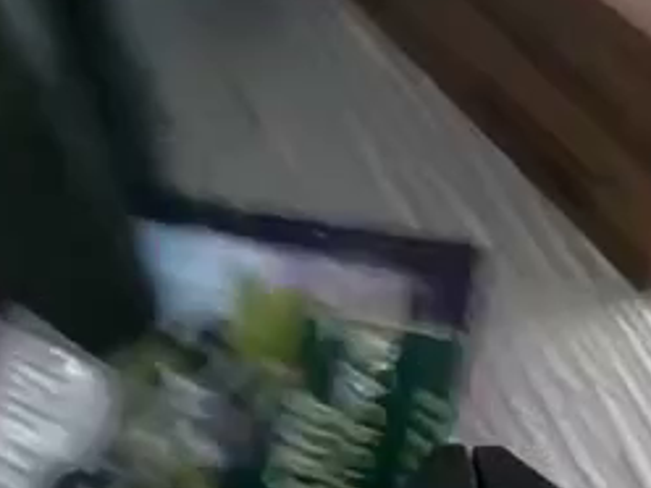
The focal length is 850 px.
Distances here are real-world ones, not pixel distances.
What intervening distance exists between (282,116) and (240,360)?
0.07 m

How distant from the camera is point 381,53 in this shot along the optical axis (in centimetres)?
18.0

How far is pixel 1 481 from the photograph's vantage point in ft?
0.43

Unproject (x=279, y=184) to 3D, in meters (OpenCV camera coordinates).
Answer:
(-0.008, -0.011, 0.164)

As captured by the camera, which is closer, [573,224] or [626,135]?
[626,135]

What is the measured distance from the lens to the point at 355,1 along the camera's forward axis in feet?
0.62

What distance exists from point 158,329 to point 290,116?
0.06 m

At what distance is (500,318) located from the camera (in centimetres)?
13.8

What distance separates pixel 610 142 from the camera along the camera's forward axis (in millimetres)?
129

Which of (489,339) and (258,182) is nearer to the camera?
(489,339)

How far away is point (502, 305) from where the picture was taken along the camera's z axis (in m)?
0.14

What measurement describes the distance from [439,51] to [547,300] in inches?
2.14

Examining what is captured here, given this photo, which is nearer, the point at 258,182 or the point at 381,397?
the point at 381,397

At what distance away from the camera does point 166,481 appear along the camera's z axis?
122 millimetres

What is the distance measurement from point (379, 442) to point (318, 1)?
11.2cm

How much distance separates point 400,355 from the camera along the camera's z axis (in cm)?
11.9

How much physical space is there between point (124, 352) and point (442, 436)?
0.05m

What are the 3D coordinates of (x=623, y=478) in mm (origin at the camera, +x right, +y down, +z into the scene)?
(43, 34, 118)

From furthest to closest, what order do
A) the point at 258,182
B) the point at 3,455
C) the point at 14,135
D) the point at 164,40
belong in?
the point at 164,40, the point at 258,182, the point at 3,455, the point at 14,135

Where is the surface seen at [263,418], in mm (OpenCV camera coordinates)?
(-8, 24, 118)

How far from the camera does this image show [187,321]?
0.13m

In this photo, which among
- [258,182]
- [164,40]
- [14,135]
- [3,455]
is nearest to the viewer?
[14,135]
